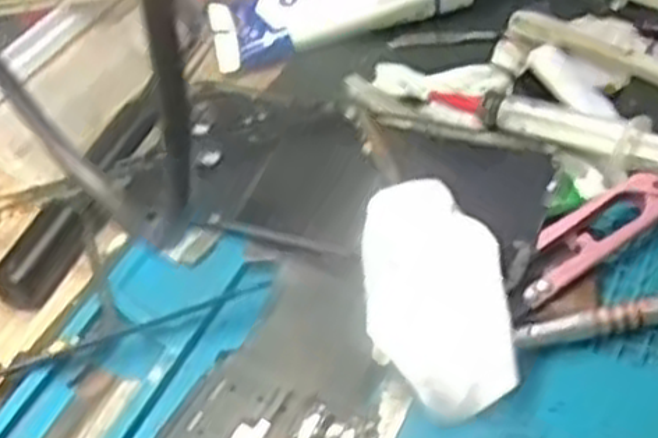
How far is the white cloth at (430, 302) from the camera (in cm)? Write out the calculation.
Endpoints: (413, 179), (456, 423)
Physical span ≈ 7.9 cm
Span in pixels = √((456 - 413)² + (423 - 179)²) = 248 px
Focal length ≈ 1020 px
Distance = focal length · physical span / span in pixels = 1020 · 7.9 / 248 = 32.5 cm
